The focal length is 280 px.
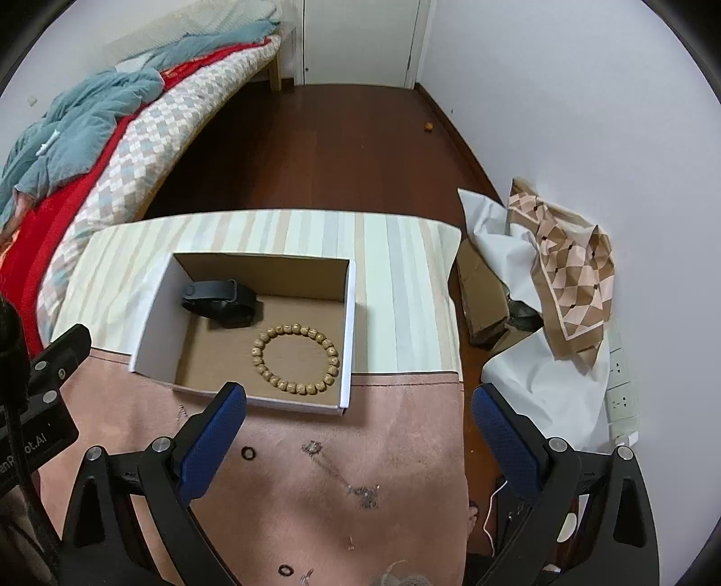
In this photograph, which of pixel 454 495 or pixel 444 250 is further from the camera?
pixel 444 250

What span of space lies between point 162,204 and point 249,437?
1188mm

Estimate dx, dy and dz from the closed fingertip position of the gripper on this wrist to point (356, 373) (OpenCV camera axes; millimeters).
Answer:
(-4, 27, 130)

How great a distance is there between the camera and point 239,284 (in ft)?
0.800

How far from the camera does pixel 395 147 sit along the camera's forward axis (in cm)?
122.0

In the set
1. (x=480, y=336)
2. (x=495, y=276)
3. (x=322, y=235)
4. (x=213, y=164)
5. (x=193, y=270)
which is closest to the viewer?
(x=193, y=270)

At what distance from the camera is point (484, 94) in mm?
899

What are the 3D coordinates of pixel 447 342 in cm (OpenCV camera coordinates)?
(9.3, 3.8, 28.2)

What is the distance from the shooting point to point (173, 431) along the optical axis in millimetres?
212

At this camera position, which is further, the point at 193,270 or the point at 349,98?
the point at 349,98

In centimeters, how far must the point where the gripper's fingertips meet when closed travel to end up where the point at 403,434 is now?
14.0

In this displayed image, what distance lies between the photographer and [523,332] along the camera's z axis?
1.906 ft

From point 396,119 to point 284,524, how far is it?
1.802 metres

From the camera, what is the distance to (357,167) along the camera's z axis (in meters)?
1.111

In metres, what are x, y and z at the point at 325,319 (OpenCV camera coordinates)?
(-0.034, 0.013, 0.280)

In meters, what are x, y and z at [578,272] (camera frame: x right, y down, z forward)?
(0.518, -0.078, 0.501)

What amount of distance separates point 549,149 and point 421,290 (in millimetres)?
790

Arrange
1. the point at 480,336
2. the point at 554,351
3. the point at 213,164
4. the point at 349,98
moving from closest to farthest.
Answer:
1. the point at 554,351
2. the point at 480,336
3. the point at 213,164
4. the point at 349,98

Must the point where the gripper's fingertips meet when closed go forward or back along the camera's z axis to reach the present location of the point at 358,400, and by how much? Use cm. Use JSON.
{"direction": "forward", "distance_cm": 11.8}

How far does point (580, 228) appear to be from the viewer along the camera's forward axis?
0.544 m

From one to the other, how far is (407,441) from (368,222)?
0.261 meters

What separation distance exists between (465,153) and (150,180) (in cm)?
136.2

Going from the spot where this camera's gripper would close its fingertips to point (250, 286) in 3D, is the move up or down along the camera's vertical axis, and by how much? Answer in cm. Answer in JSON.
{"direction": "up", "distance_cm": 5.6}

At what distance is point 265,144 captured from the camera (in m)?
1.168

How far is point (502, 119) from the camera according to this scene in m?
0.835

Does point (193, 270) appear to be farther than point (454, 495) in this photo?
Yes

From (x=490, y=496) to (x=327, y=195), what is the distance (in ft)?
3.756
